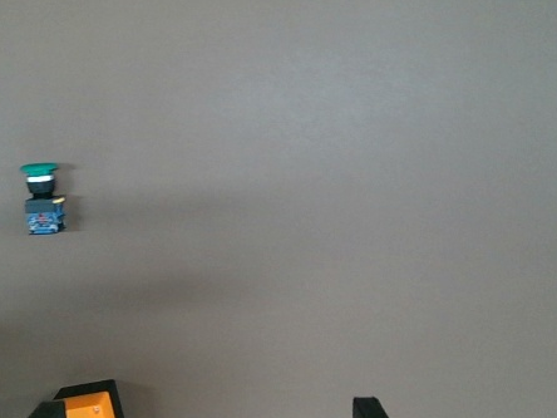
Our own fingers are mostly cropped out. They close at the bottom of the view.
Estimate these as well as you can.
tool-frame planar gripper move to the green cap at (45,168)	left 203 mm, up 84 mm
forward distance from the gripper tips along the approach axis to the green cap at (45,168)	386 mm
